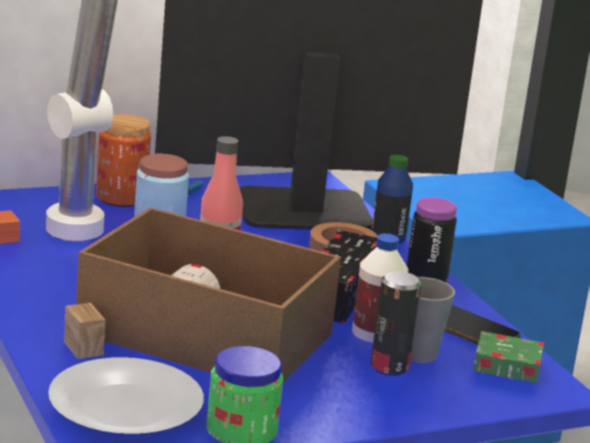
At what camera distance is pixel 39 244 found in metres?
2.30

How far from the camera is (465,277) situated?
321.6cm

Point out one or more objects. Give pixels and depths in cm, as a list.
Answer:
- bottle (394, 199): 241.0 cm
- block (84, 330): 195.1 cm

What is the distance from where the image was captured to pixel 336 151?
2.50 metres

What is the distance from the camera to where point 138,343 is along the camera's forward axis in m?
2.00

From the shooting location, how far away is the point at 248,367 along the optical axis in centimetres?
177.9

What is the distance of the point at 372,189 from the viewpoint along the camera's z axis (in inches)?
133.82

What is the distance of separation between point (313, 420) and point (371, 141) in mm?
743

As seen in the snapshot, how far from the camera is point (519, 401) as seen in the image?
6.492ft

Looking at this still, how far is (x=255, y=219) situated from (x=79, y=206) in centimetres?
30.4

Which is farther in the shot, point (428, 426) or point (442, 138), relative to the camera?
point (442, 138)

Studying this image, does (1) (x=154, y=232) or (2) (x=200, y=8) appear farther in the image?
(2) (x=200, y=8)

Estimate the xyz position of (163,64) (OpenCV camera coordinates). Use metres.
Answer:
(-0.211, -0.253, 2.397)

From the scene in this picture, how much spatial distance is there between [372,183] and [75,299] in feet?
4.55

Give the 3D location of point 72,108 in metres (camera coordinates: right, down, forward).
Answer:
(-0.334, -0.170, 2.237)

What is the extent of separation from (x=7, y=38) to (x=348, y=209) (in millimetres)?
634

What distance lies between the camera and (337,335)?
6.912 ft
